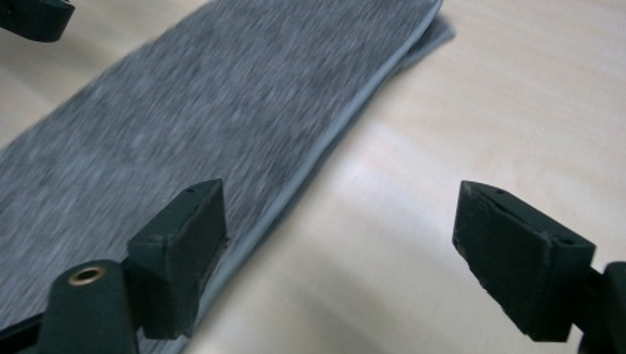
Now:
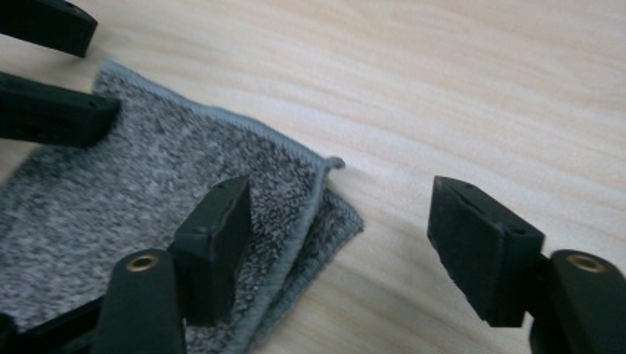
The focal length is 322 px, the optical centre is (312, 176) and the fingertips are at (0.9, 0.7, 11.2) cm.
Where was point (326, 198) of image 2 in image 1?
[436, 16]
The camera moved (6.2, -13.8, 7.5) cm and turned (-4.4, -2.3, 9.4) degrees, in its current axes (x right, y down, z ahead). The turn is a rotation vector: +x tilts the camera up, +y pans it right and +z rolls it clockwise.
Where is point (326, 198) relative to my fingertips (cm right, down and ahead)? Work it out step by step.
Same point in image 1: (436, 16)
Lens distortion: small
With the camera's turn undone = (436, 16) rotated by (4.4, 2.3, -9.4) degrees = (425, -40)
Parallax in y = -40 - 198 = -238 px
Pixels from centre = -40 - 176 = -216 px
Depth = (focal length * move down - pixels from centre * move ahead) / parallax = (322 * (-13.8) - (-216) * 7.5) / (-238) = (-4443.6 - (-1620)) / (-238) = -2823.6 / (-238) = 11.9 cm
Right of the camera = (x - centre x) * depth / focal length = (326 - 312) * 11.9 / 322 = 0.5 cm
Down from the camera = (y - centre y) * depth / focal length = (198 - 176) * 11.9 / 322 = 0.8 cm
Offset = (right, down, depth) - fingertips = (0.5, 0.8, 11.9) - (0.9, 0.7, 11.2) = (-0.4, 0.1, 0.7) cm
Between the fingers? yes
